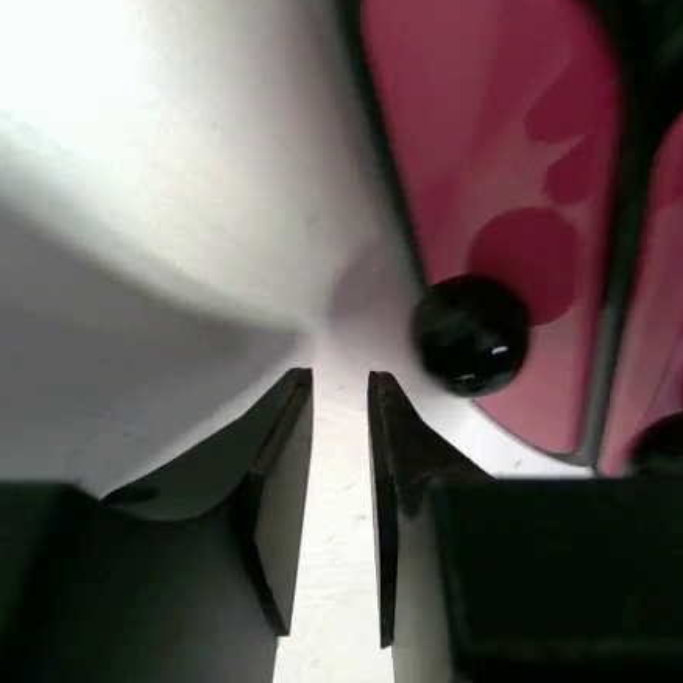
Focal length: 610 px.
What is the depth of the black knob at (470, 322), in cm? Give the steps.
Actual size ≈ 2.9 cm
Edge pixels: (470, 275), (470, 396)
Size in the image = 396 - 275 = 121 px
Distance from the camera = focal length * actual size / size in the image = 610 * 2.9 / 121 = 14.6 cm
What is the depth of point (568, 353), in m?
0.142
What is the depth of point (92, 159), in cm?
9.4
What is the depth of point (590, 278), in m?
0.118
